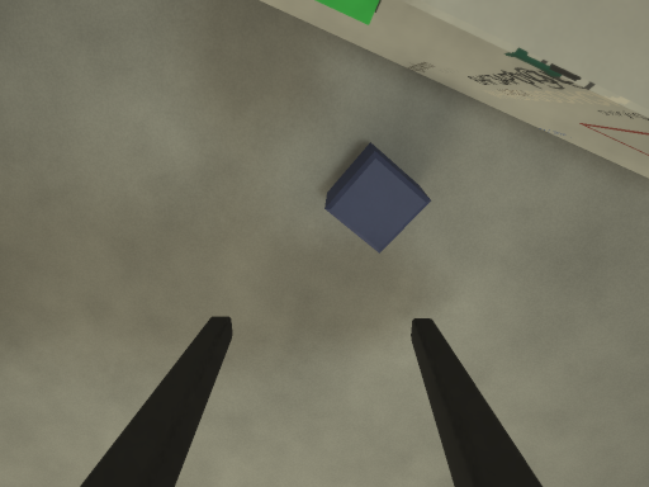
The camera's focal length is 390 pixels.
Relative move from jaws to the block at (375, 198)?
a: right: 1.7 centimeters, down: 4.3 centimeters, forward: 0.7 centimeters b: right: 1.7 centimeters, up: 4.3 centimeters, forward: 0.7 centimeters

b

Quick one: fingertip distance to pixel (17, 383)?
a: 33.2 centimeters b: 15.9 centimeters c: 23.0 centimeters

b

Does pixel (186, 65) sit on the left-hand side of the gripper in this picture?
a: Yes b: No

a

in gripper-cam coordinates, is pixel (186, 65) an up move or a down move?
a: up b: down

a

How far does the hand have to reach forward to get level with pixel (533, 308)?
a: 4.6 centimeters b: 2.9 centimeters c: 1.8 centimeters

b

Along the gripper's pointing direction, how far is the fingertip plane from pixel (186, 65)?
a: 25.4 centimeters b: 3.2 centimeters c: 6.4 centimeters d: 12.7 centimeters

b

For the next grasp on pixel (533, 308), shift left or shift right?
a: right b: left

a

